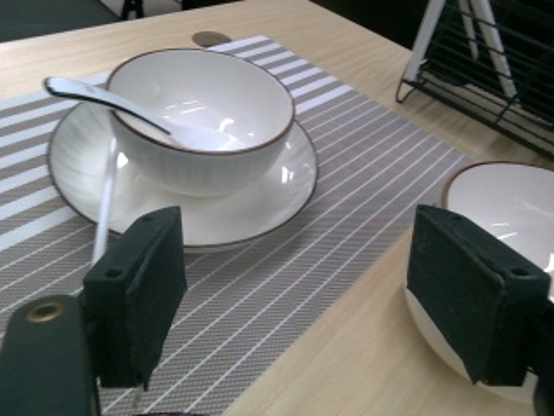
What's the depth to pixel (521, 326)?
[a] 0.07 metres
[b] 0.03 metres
a

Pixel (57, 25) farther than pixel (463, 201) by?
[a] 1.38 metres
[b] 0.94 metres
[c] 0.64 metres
c

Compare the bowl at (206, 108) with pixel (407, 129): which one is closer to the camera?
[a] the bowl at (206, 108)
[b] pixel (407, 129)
a

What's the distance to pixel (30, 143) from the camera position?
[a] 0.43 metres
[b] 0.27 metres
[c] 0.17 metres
b

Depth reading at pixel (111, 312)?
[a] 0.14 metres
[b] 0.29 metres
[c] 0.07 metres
c

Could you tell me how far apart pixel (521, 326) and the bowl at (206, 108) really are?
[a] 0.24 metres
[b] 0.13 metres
a

